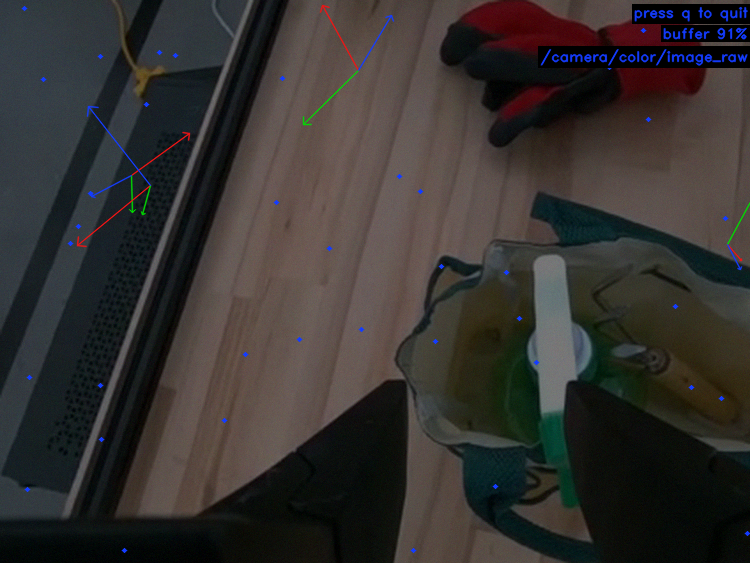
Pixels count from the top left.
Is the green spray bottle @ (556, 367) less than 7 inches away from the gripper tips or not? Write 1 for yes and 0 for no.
1
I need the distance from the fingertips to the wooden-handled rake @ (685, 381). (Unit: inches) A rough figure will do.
7 inches
